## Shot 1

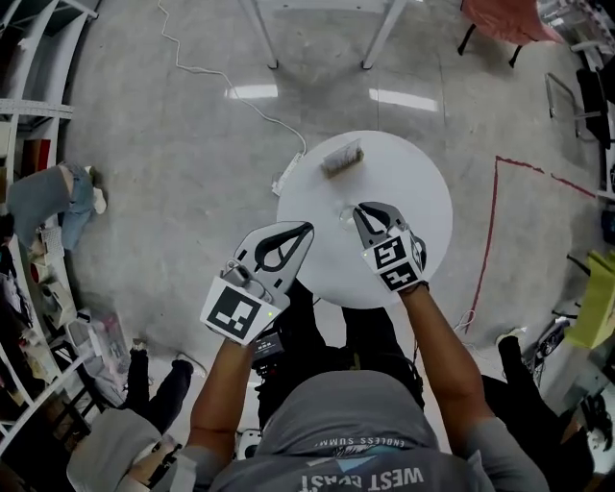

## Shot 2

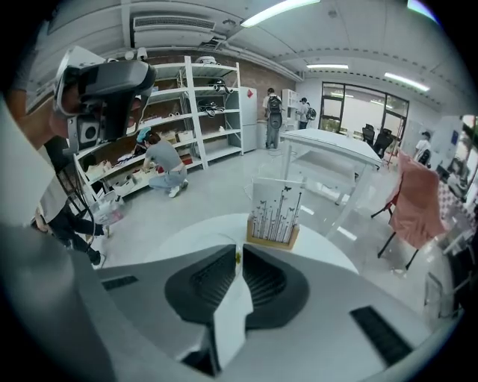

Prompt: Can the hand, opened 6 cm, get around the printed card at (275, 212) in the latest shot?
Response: no

